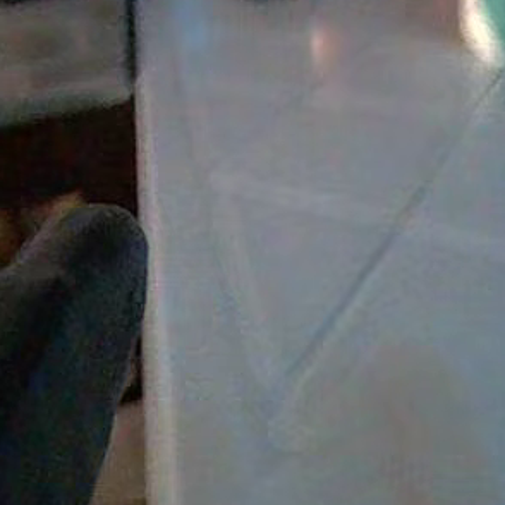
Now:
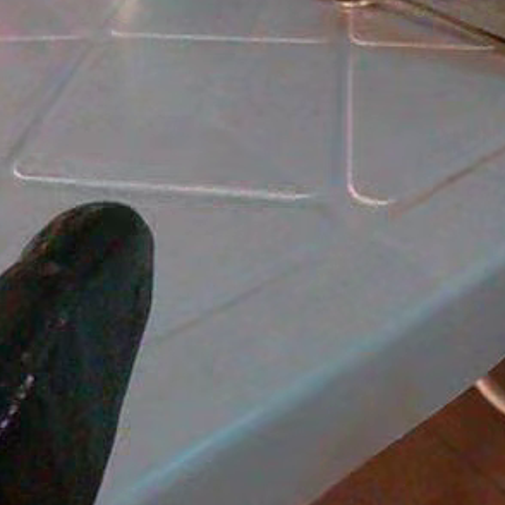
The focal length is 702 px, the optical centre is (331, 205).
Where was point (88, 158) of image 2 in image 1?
[474, 221]
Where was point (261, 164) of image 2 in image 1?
out of view
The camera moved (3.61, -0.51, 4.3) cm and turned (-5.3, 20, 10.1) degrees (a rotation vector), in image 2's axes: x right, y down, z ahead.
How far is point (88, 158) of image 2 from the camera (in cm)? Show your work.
Match in image 1: (474, 221)
Lens distortion: small
Without the rotation = (474, 221) rotated by (5.3, -20, -10.1) degrees = (222, 152)
Shift in x = 222 − 88 = 134 px
Pixels from centre = 222 − 331 = -109 px
Depth = (focal length × move right − pixels from centre × move ahead) ÷ shift = (702 × 3.61 − (-109) × 4.3) ÷ 134 = (2534.22 − (-468.7)) ÷ 134 = 3002.92 ÷ 134 = 22.4 cm
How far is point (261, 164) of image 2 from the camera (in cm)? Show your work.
Match in image 1: out of view, so can't triangulate
Depth ≈ 21.3 cm
